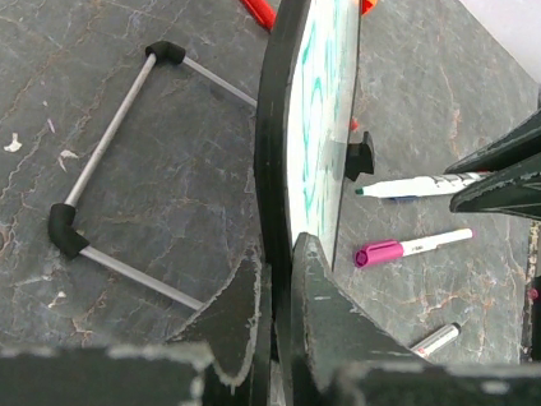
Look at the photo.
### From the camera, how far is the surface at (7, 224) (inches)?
9.6 inches

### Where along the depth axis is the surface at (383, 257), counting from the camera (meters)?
0.365 meters

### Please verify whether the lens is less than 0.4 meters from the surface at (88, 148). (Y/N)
Y

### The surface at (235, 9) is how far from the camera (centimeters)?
41.2 centimeters

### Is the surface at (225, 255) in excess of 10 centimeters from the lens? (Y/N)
Y

